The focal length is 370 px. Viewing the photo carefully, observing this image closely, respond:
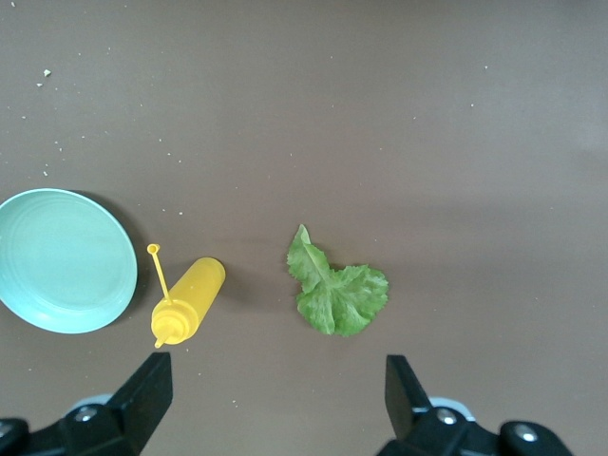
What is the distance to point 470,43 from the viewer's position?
1.434ft

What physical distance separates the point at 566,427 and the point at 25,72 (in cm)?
90.6

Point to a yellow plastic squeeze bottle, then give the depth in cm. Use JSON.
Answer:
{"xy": [188, 301], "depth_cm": 37.4}

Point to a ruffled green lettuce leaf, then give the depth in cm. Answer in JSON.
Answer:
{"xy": [334, 290], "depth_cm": 50.1}

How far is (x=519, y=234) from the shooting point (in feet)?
1.616

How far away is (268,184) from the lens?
47.6 centimetres

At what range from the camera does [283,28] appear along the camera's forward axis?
43.2 cm

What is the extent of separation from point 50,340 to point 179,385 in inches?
7.69

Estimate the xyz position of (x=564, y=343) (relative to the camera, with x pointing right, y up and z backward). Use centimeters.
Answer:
(37.7, -16.7, -53.2)

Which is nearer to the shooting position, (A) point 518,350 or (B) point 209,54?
(B) point 209,54

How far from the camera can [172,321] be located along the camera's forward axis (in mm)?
355

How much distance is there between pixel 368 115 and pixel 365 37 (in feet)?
0.294

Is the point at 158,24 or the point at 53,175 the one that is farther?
the point at 53,175

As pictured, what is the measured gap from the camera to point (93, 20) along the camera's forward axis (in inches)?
16.92

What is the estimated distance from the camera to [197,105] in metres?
0.453

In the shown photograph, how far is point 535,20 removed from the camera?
0.432 m

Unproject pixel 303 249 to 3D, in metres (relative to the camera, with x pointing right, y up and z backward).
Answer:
(-0.004, -0.026, -0.488)

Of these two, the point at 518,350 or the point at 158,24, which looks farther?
the point at 518,350

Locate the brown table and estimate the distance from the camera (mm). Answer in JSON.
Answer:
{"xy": [380, 114], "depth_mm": 456}

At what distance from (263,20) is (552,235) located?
464 millimetres

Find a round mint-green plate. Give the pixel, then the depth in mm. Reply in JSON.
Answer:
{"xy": [59, 261], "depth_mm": 495}
